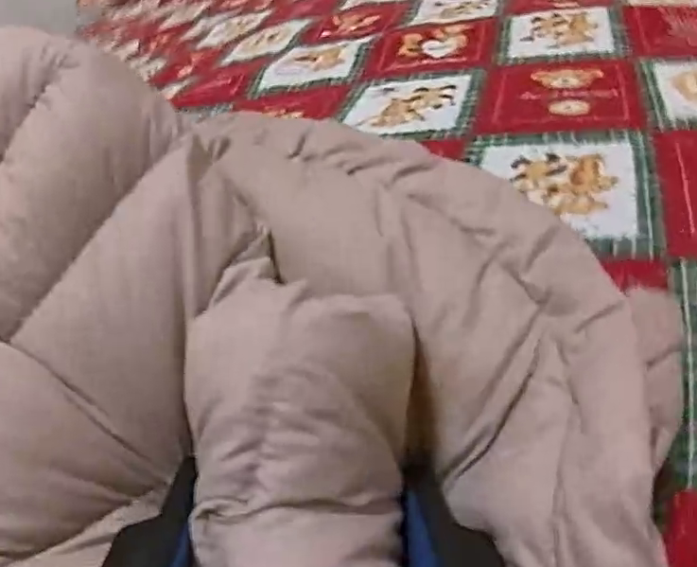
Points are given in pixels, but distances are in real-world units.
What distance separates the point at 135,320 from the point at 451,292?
0.069 meters

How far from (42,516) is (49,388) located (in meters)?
0.028

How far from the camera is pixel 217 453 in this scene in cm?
9.1

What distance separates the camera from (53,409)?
11.1cm

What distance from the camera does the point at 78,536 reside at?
0.103 meters

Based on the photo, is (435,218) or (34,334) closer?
(34,334)

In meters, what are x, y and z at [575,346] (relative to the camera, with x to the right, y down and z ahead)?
(0.048, 0.013, 0.116)

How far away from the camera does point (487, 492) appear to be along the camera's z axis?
0.104 metres

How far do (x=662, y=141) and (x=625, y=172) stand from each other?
0.034 meters

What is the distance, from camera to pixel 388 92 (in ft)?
1.147

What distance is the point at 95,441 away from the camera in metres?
0.111

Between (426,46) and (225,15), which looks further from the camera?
(225,15)

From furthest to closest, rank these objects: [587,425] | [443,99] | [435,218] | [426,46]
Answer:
[426,46]
[443,99]
[435,218]
[587,425]

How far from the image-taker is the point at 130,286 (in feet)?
0.406

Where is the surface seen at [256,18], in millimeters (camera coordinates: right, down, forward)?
(-99, -302, 606)

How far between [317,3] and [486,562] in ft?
2.013

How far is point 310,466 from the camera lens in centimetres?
8.7

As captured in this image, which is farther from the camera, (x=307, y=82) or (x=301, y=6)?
(x=301, y=6)

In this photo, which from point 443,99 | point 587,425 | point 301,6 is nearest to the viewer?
point 587,425

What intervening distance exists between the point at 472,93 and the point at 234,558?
11.72 inches

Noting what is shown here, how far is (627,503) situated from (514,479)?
0.074 feet

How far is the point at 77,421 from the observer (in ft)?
0.366

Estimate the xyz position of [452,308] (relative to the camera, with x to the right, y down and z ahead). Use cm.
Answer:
(2.2, 0.5, 12.4)
